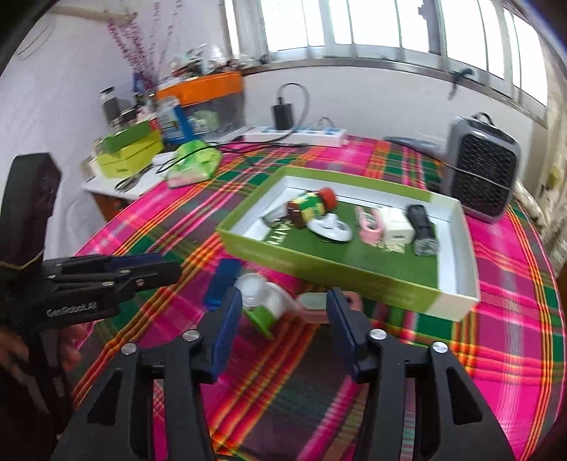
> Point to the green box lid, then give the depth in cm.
(319, 268), 16.8 centimetres
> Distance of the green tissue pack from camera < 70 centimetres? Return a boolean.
true
